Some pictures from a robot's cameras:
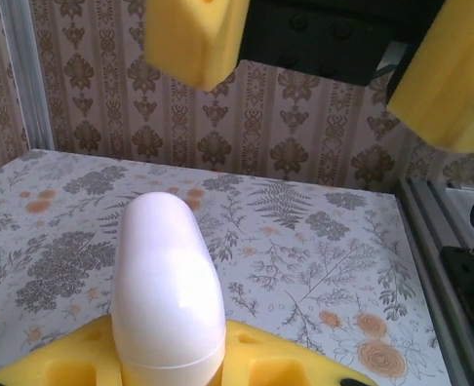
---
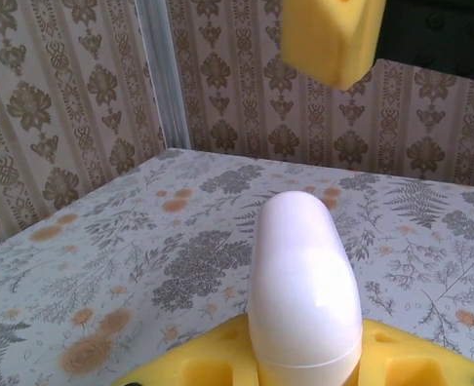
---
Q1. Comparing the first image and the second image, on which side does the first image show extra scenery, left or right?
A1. Right.

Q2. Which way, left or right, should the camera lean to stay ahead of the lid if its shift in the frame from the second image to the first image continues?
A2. Left.

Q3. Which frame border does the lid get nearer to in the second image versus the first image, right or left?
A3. Right.

